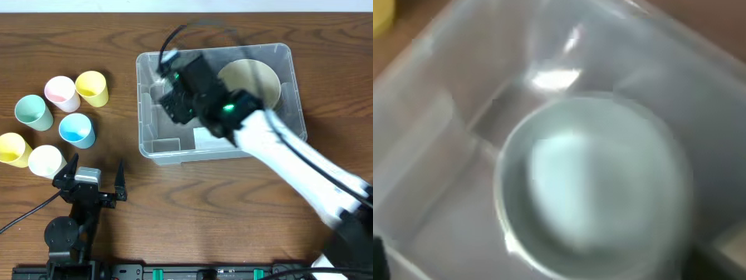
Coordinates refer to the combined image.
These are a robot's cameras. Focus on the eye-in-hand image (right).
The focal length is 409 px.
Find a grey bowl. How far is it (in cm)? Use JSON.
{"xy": [594, 189], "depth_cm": 30.6}
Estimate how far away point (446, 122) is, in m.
0.238
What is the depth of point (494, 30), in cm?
25.4
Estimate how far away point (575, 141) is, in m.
0.310
